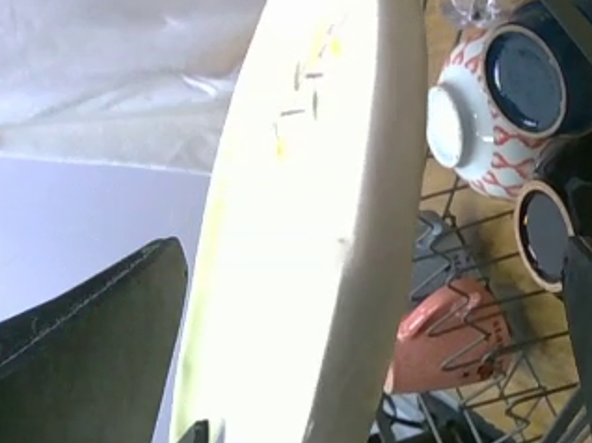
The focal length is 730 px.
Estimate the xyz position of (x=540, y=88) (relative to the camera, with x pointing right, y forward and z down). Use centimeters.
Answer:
(9.9, 28.2, -5.3)

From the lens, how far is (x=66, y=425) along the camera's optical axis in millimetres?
102

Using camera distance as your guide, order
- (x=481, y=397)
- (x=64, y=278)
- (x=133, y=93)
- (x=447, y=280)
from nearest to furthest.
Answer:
(x=447, y=280)
(x=133, y=93)
(x=481, y=397)
(x=64, y=278)

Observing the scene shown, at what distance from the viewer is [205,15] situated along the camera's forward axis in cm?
61.3

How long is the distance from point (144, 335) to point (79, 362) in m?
0.02

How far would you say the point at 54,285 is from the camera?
885 millimetres

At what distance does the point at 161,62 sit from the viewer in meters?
0.60

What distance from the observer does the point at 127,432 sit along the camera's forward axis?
12.2 centimetres

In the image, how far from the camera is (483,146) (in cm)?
40.0

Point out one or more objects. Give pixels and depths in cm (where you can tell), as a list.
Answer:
- patterned bowl [475, 118]: 39.6 cm
- red cup [440, 341]: 50.9 cm
- plate [313, 207]
- small dark cup [551, 233]: 32.6 cm

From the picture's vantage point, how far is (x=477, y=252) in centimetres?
58.9

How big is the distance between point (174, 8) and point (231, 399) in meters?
0.44

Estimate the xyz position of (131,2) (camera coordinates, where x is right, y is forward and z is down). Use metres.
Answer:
(-0.130, 0.593, -0.175)

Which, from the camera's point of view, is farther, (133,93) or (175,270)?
(133,93)

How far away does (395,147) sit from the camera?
5.77 inches

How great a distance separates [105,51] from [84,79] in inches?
1.06

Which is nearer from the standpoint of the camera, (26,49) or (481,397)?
(26,49)

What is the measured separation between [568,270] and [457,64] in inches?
11.85
